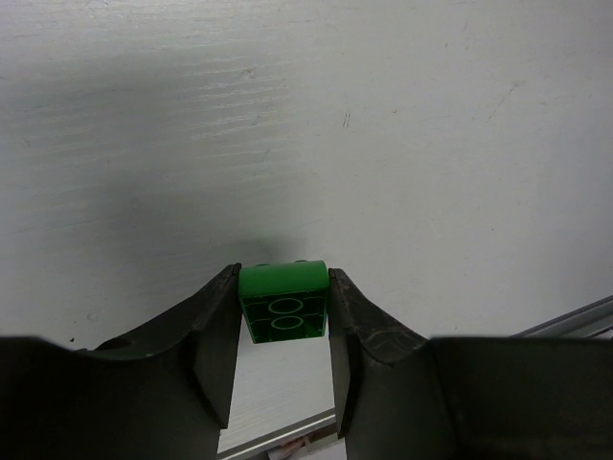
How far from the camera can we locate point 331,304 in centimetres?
12.6

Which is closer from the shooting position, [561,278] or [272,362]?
[272,362]

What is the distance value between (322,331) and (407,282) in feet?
0.320

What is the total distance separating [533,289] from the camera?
0.299 meters

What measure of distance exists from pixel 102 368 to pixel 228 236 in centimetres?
13.0

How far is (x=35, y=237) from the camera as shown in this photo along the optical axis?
141mm

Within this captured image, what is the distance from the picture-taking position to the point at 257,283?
131 mm

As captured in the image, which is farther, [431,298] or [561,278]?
[561,278]

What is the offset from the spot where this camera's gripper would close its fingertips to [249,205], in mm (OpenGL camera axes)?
(-17, 29, -20)

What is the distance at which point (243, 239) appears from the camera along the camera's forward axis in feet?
0.577

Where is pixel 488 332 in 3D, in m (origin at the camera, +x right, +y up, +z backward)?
(0.153, -0.080, -0.303)

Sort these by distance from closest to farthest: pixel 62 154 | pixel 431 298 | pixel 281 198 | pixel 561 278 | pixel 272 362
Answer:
pixel 62 154, pixel 281 198, pixel 272 362, pixel 431 298, pixel 561 278

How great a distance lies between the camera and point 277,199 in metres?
0.173

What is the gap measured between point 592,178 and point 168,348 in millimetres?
304

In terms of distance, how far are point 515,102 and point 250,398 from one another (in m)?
0.228

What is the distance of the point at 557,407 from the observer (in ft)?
0.099

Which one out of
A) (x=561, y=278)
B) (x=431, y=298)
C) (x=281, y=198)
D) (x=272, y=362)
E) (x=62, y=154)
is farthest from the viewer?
(x=561, y=278)

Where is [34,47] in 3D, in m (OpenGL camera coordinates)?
(-0.083, 0.058, -0.116)

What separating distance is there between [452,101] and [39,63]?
0.172 metres

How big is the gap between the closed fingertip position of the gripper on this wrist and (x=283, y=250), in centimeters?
3.9

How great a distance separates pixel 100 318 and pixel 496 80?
0.732 feet

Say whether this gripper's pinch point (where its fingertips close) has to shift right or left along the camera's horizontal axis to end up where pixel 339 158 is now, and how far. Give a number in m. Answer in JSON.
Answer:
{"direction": "right", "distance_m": 0.024}

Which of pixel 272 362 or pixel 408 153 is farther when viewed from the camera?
pixel 272 362

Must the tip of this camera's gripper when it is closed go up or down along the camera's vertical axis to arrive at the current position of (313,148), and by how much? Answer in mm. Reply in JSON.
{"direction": "up", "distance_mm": 55}

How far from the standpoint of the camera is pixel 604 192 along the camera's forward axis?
273mm

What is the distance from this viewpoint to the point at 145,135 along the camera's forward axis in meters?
0.139

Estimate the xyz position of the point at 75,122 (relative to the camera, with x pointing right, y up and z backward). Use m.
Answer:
(-0.078, 0.039, -0.129)
